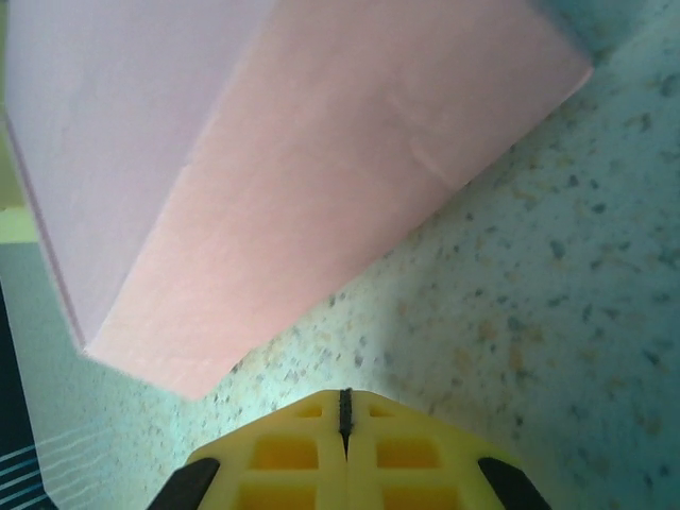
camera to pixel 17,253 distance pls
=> I'd say 43.2 centimetres.
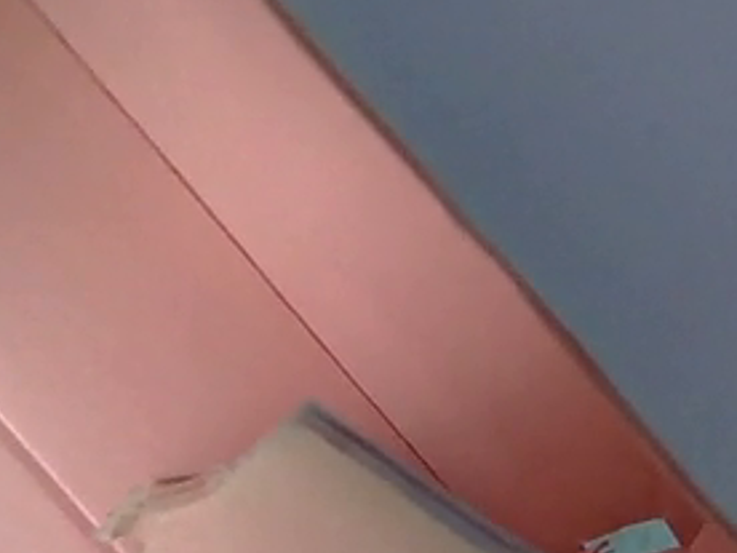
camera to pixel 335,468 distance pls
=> I'd say 6.5 centimetres.
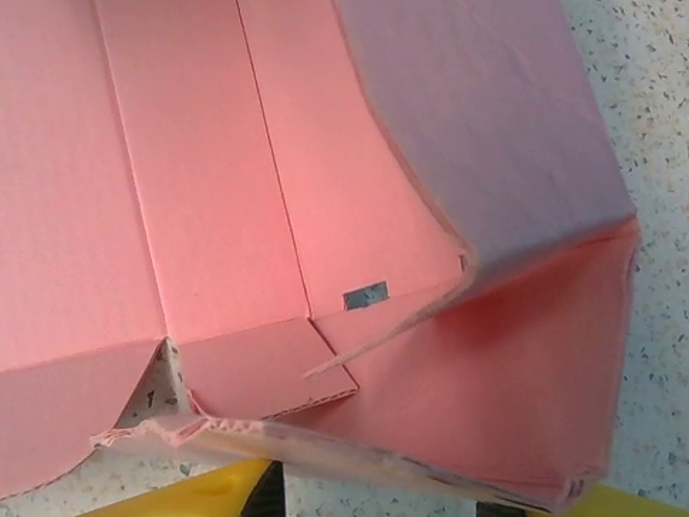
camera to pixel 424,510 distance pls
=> I'd say 15.8 centimetres.
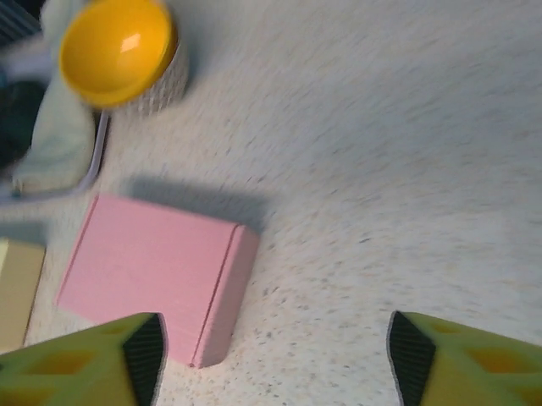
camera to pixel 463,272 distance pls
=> I'd say 22.0 centimetres.
